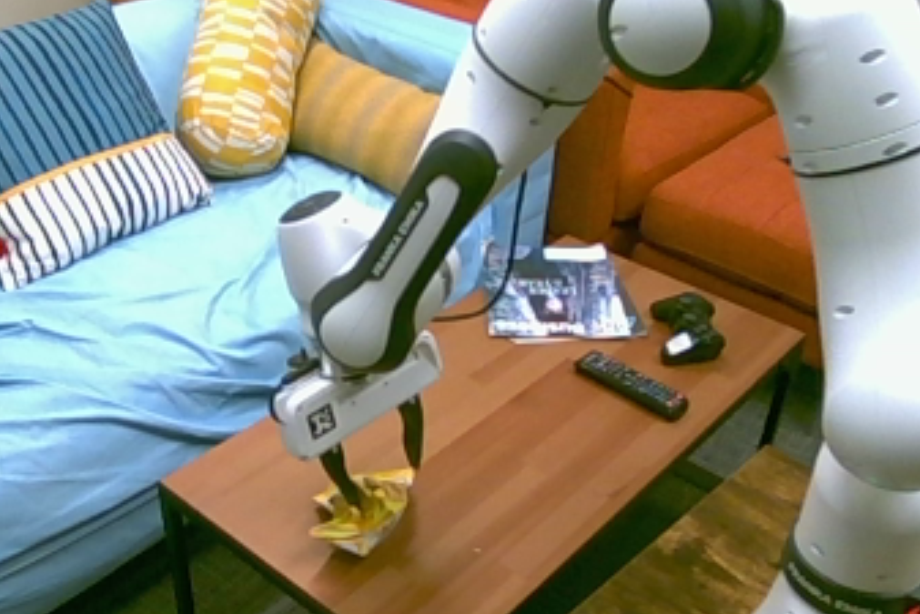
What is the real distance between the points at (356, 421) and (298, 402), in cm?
8.1
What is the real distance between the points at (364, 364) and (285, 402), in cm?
16.3
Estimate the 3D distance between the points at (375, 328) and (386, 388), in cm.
22.5
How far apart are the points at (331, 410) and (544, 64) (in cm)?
45.1
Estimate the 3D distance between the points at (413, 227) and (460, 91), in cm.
11.6
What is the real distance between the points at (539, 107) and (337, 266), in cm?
28.1
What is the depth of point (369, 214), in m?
1.044
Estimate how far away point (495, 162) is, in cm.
86.5
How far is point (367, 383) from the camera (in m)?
1.149
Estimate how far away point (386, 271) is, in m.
0.922
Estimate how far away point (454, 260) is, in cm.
104.2
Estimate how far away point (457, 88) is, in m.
0.872
